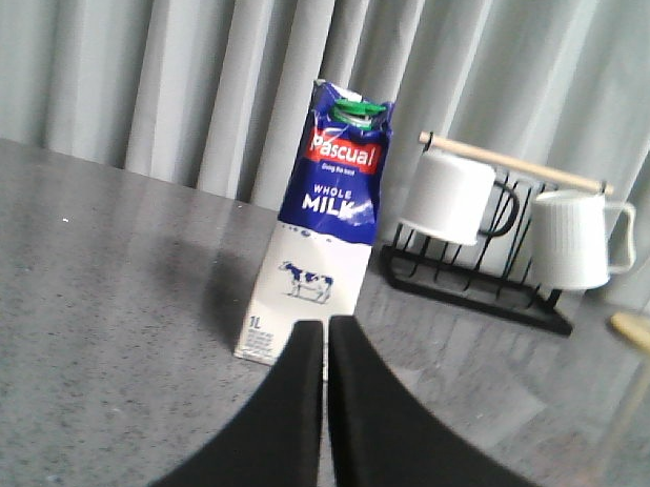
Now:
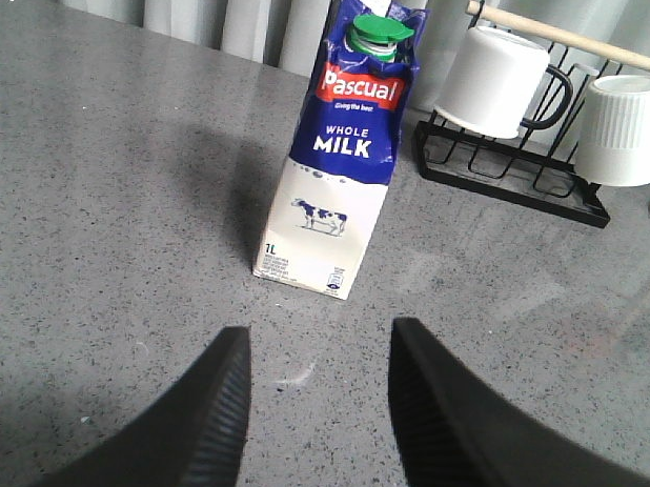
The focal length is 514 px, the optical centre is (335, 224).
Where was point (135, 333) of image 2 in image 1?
[110, 401]
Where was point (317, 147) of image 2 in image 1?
[305, 205]
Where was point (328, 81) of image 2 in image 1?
[316, 143]
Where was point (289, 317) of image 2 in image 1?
hidden
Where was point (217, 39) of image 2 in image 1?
[192, 181]
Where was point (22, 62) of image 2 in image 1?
[6, 185]
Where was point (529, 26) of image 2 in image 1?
[474, 152]
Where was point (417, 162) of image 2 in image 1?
[386, 276]
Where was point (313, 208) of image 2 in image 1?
[301, 272]
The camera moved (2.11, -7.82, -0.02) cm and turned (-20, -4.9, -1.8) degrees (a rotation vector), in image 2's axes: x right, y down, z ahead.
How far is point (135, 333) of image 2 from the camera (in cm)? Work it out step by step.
In image 1: (110, 401)
Lens distortion: small
With the camera's turn undone = (110, 401) rotated by (20, 4.9, 1.8) degrees = (169, 207)
Parallax in y = 207 - 333 = -126 px
Pixels from centre = 207 - 224 = -17 px
Depth = (focal length × move down - pixels from centre × move ahead) / parallax = (514 × (-7.82) - (-17) × (-0.02)) / (-126) = (-4019.48 - 0.34) / (-126) = -4019.82 / (-126) = 31.9 cm
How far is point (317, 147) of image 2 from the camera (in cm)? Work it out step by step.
In image 1: (305, 205)
Lens distortion: small
With the camera's turn undone = (305, 205) rotated by (20, 4.9, 1.8) degrees = (352, 15)
Parallax in y = 15 - 147 = -132 px
Pixels from centre = 15 - 224 = -209 px
Depth = (focal length × move down - pixels from centre × move ahead) / parallax = (514 × (-7.82) - (-209) × (-0.02)) / (-132) = (-4019.48 - 4.18) / (-132) = -4023.66 / (-132) = 30.5 cm
